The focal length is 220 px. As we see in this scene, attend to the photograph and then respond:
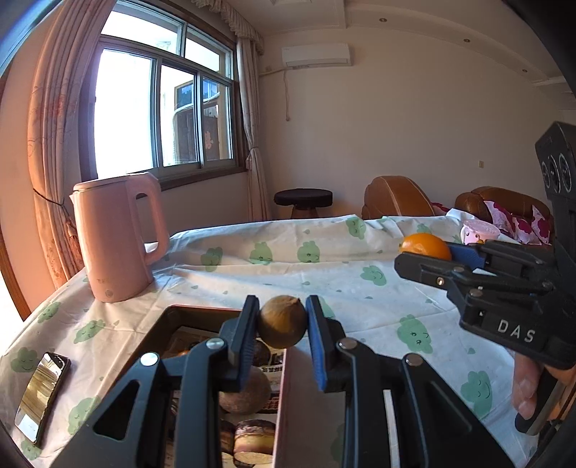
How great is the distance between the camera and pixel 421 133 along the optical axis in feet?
6.251

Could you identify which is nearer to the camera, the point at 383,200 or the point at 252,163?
the point at 383,200

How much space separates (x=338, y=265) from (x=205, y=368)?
0.364 m

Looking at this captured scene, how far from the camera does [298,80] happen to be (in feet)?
6.775

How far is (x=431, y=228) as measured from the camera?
443mm

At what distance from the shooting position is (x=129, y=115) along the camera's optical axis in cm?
93.7

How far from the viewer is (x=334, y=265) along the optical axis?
0.402 metres

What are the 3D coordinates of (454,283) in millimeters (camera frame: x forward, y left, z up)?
(89, -92, -20)

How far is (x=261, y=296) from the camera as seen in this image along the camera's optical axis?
320 millimetres

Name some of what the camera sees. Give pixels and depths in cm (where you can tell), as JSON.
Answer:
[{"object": "stool", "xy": [302, 202], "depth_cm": 207.0}, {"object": "phone", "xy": [41, 392]}, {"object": "pink kettle", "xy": [115, 237], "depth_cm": 29.3}, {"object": "pink tin box", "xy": [196, 313], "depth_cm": 24.0}, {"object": "small brown round fruit", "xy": [281, 320], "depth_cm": 9.9}]

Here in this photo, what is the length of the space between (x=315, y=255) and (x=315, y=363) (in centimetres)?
35.5

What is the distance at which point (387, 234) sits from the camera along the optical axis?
43.5 centimetres

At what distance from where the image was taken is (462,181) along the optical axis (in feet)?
6.295

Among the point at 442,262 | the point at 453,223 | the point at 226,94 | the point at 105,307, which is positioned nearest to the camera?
the point at 442,262

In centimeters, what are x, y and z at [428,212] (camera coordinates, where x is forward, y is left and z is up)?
(112.1, -90.0, 20.5)

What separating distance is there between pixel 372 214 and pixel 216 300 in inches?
71.01

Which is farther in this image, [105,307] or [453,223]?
[453,223]

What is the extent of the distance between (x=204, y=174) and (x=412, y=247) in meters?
1.767
